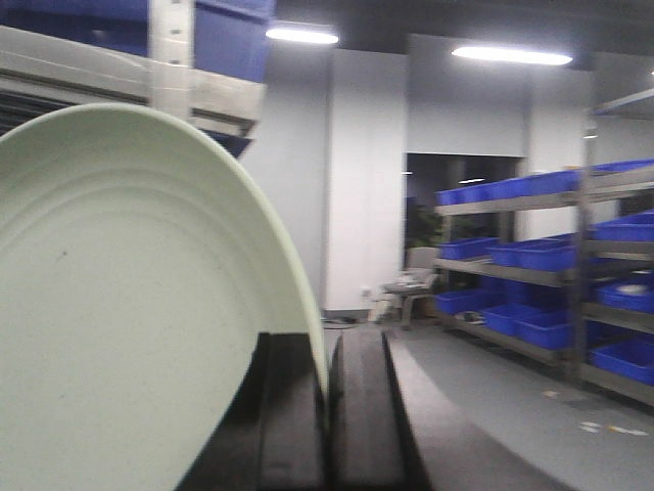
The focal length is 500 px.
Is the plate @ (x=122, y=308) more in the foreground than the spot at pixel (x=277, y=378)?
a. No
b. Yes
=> a
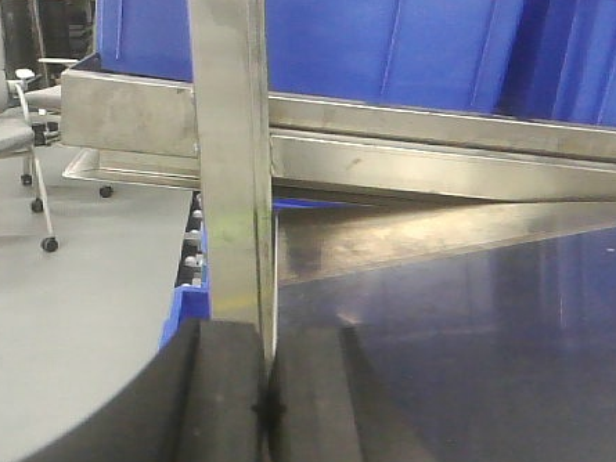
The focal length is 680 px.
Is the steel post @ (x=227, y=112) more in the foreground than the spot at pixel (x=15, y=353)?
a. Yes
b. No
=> a
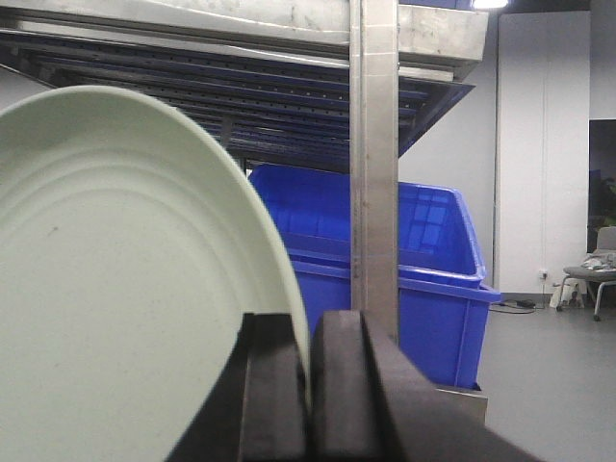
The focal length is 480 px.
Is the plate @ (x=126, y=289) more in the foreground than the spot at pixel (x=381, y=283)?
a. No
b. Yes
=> b
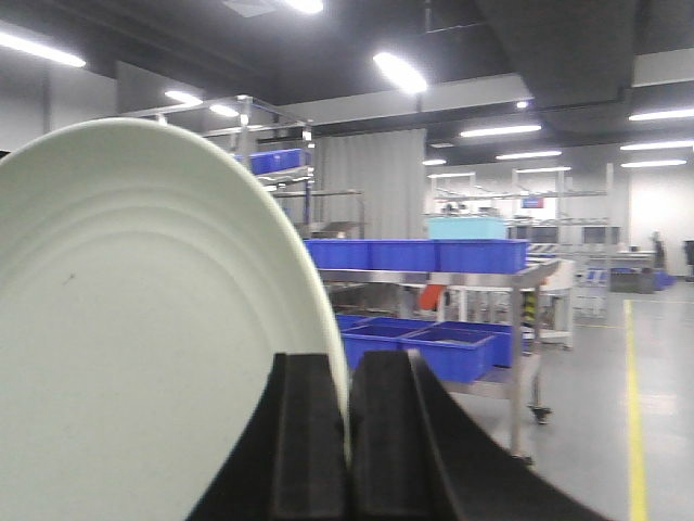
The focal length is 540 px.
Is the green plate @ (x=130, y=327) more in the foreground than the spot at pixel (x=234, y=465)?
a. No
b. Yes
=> a
